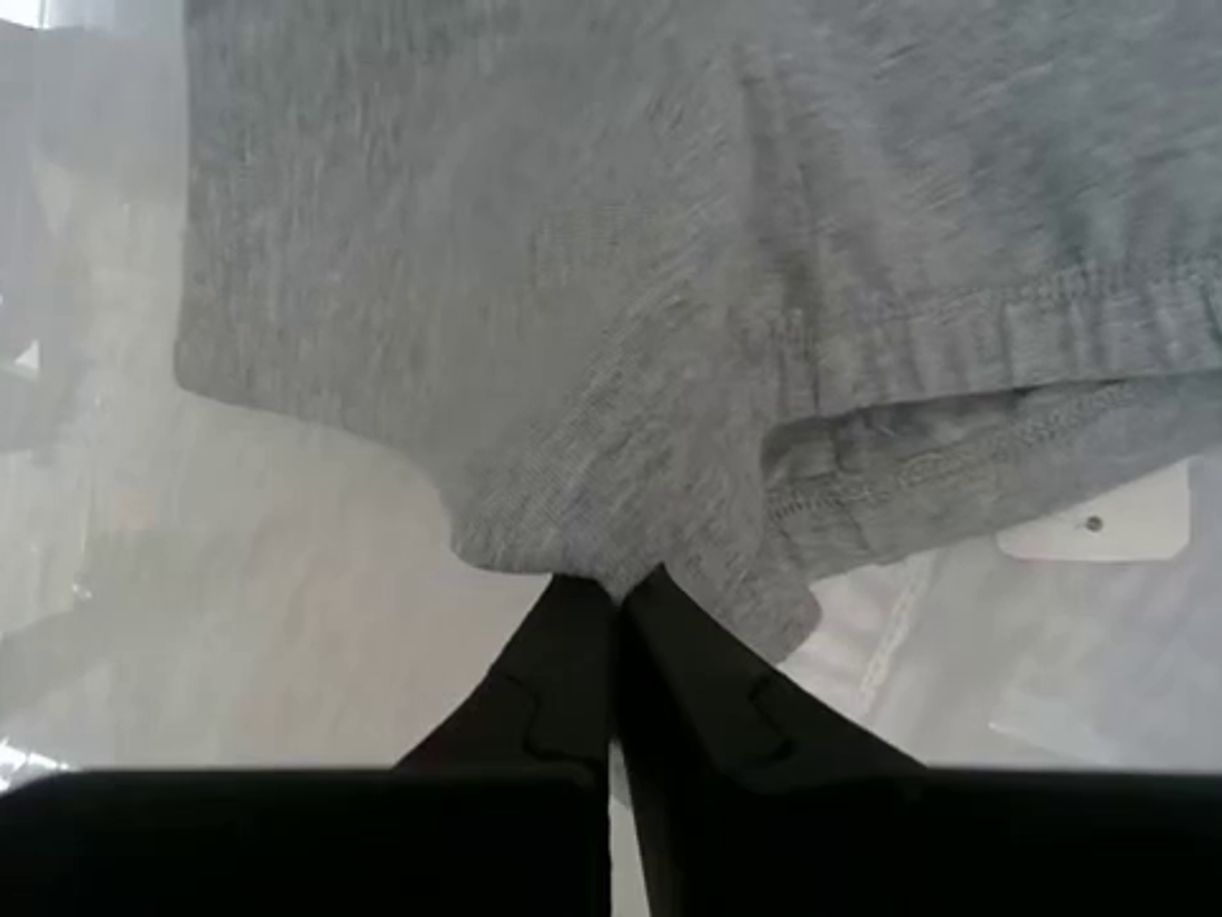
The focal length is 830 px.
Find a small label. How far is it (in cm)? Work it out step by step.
Location: (1123, 526)
Edge pixels: (1091, 500), (1115, 562)
Apparent span = √((1115 - 1091)² + (562 - 500)²) = 66 px
Physical span ≈ 1.4 cm
Distance = focal length · physical span / apparent span = 830 · 1.4 / 66 = 17.6 cm
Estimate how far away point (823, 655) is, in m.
0.189
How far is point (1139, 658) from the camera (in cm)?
17.3
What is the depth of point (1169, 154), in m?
0.147
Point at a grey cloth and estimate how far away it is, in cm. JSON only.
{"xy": [785, 281], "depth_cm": 16.4}
